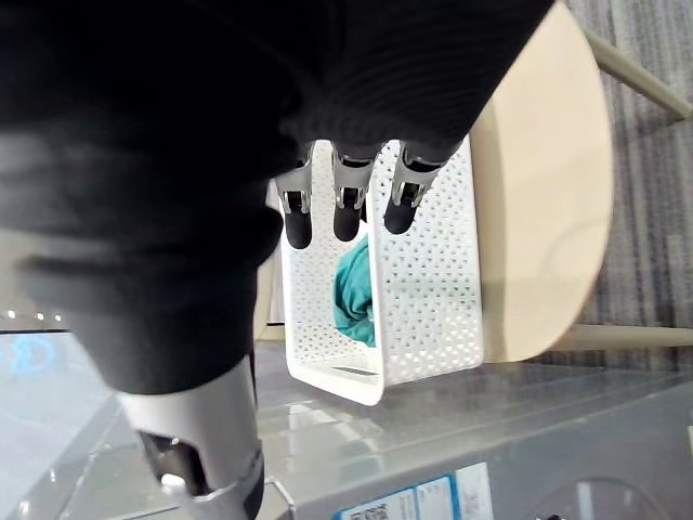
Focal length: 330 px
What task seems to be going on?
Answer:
Handling laundry in a basket
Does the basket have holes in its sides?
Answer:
Yes, many small holes
Of pixel (390, 48) and pixel (325, 315), which sits deeper in the scene? Reply in plain English.
Answer:
Between pixel (325, 315) and pixel (390, 48), the one that lies farther from the camera is pixel (325, 315).
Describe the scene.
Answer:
A robot hand with black and grey fingers reaches over a white perforated basket holding a teal cloth. The basket rests on a light wooden surface with legs, beside a shiny grey surface bearing printed labels. A grey patterned floor is visible in the background.
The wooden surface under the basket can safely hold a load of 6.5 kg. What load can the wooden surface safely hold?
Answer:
It can safely hold 6.5 kg.
Need the closer of the teal cloth at (353, 293) and the chair seat at (541, 194) to the camera. Reply in plain English.
Answer:
In this photo, of the teal cloth at (353, 293) and the chair seat at (541, 194), the one closer to the camera is the chair seat.
